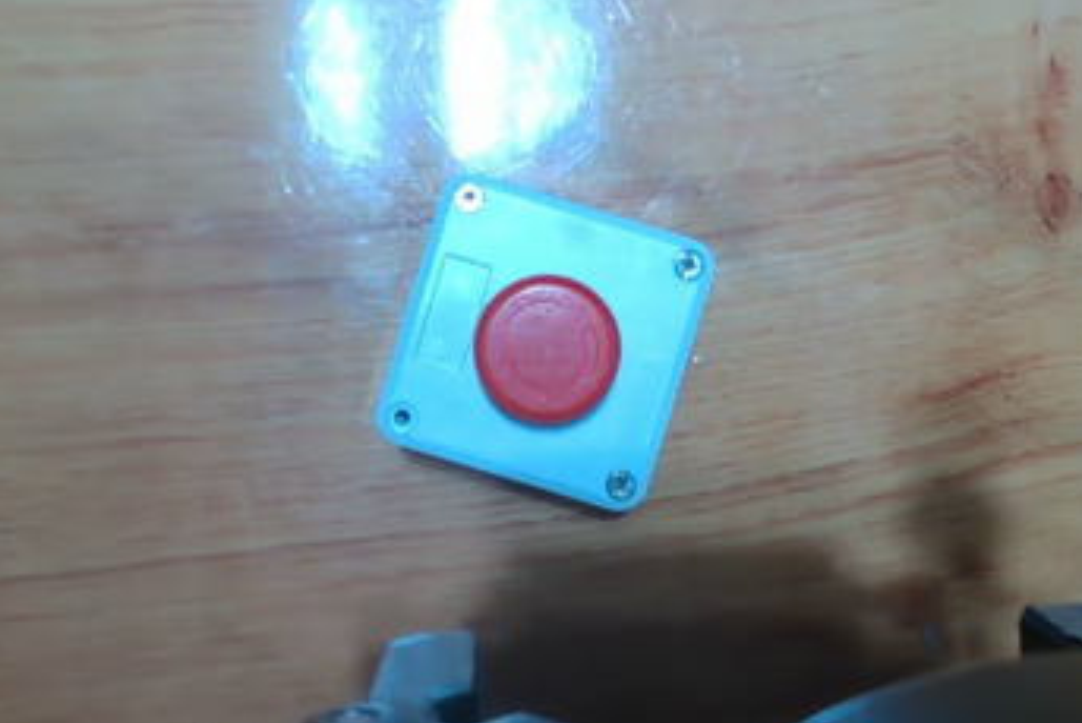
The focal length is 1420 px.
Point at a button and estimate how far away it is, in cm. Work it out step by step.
Location: (550, 348)
Endpoints: (548, 276), (548, 424)
Size in pixels = 424 - 276 = 148 px
Actual size: about 3.6 cm
Depth = focal length * actual size / size in pixels = 1420 * 3.6 / 148 = 34.5 cm
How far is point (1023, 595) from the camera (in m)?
0.429
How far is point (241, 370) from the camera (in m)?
0.429
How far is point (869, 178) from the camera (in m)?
0.427
